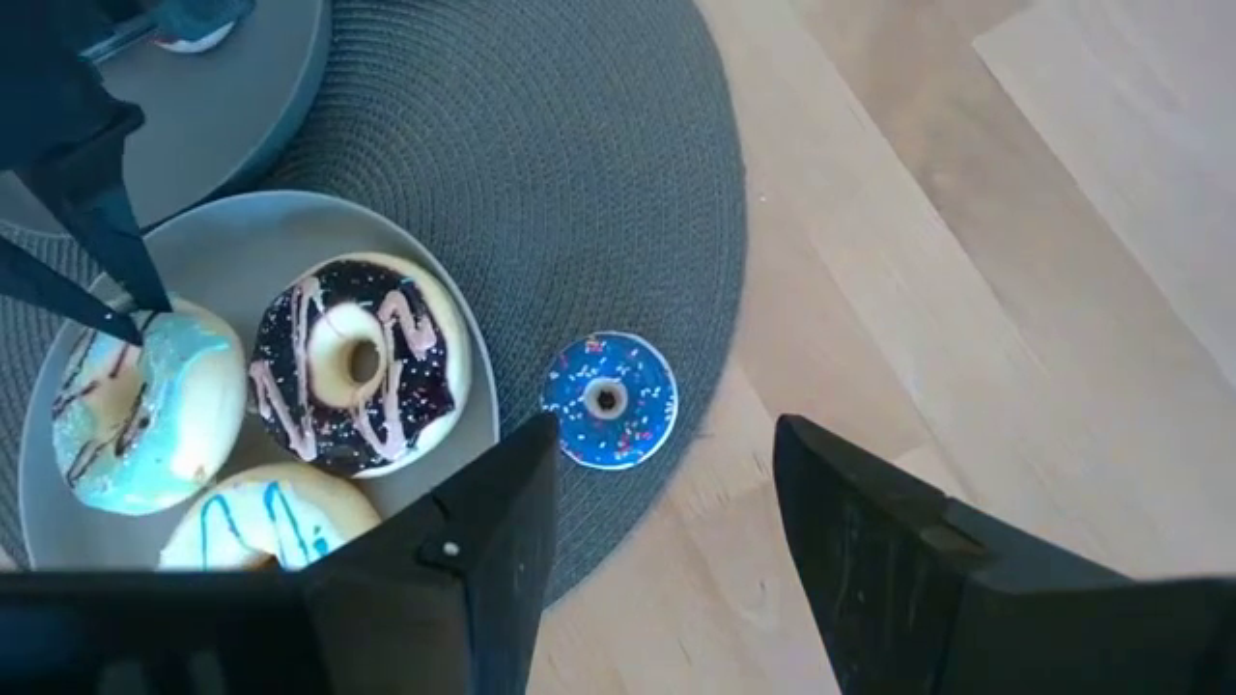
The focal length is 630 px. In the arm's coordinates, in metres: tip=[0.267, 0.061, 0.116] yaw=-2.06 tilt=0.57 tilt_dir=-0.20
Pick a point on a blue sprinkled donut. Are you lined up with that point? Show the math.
Blue sprinkled donut: at (611, 389)
Spot straight below the gripper: (710, 461)
Error right in the image: about -0.034 m
Error up in the image: about 0.026 m
Image right, in the arm's axes = (cos(yaw), sin(yaw)) = (cos(-2.06), sin(-2.06)) = (-0.470, -0.883)
Image up, in the arm's axes = (-sin(yaw), cos(yaw)) = (0.883, -0.470)
Move = error right * image right + error up * image up = -0.034 * (-0.470, -0.883) + 0.026 * (0.883, -0.470) = (0.039, 0.018) m
Target = tip + move = (0.267, 0.061) + (0.039, 0.018) = (0.306, 0.079) m
Length of the move = sqrt(0.039^2 + 0.018^2) = 0.043 m
Lined up (within 0.02 m)? 0.043 >= 0.02, so no
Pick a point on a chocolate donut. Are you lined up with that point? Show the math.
Chocolate donut: at (354, 421)
Spot straight below the gripper: (710, 461)
Error right in the image: about -0.120 m
Error up in the image: about 0.012 m
Image right, in the arm's axes = (cos(yaw), sin(yaw)) = (cos(-2.06), sin(-2.06)) = (-0.470, -0.883)
Image up, in the arm's axes = (-sin(yaw), cos(yaw)) = (0.883, -0.470)
Move = error right * image right + error up * image up = -0.120 * (-0.470, -0.883) + 0.012 * (0.883, -0.470) = (0.067, 0.100) m
Target = tip + move = (0.267, 0.061) + (0.067, 0.100) = (0.334, 0.161) m
Length of the move = sqrt(0.067^2 + 0.100^2) = 0.120 m
Lined up (within 0.02 m)? 0.120 >= 0.02, so no
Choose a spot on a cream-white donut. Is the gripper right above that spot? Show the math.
Cream-white donut: at (280, 512)
Spot straight below the gripper: (710, 461)
Error right in the image: about -0.145 m
Error up in the image: about -0.019 m
Image right, in the arm's axes = (cos(yaw), sin(yaw)) = (cos(-2.06), sin(-2.06)) = (-0.470, -0.883)
Image up, in the arm's axes = (-sin(yaw), cos(yaw)) = (0.883, -0.470)
Move = error right * image right + error up * image up = -0.145 * (-0.470, -0.883) + (-0.019) * (0.883, -0.470) = (0.051, 0.137) m
Target = tip + move = (0.267, 0.061) + (0.051, 0.137) = (0.318, 0.198) m
Length of the move = sqrt(0.051^2 + 0.137^2) = 0.146 m
Lined up (within 0.02 m)? 0.146 >= 0.02, so no
